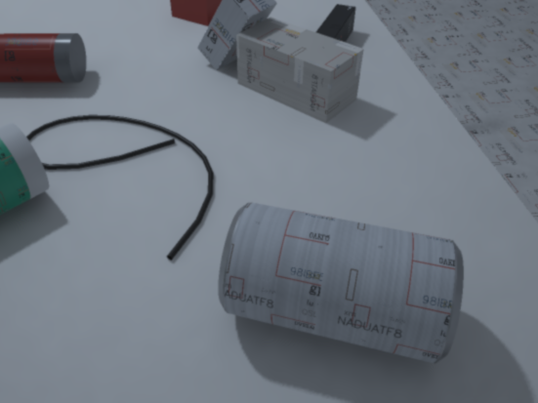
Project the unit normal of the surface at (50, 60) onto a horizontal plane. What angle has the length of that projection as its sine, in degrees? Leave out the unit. 66
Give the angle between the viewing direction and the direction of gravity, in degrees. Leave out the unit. 46
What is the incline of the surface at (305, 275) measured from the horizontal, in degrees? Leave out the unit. 43
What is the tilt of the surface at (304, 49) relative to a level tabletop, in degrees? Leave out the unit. 0
